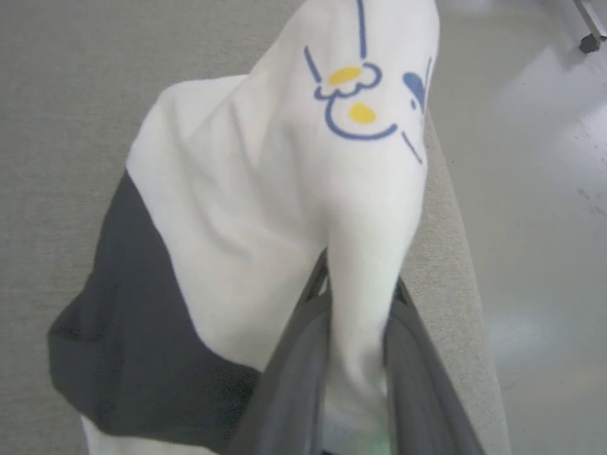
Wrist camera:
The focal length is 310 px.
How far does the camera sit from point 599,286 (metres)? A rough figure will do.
0.55 metres
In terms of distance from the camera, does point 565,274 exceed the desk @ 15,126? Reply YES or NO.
YES
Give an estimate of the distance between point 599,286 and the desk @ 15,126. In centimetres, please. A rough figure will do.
87 centimetres
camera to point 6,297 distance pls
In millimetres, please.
156 millimetres
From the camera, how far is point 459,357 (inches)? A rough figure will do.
8 inches
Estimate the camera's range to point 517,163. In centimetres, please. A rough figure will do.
68 centimetres
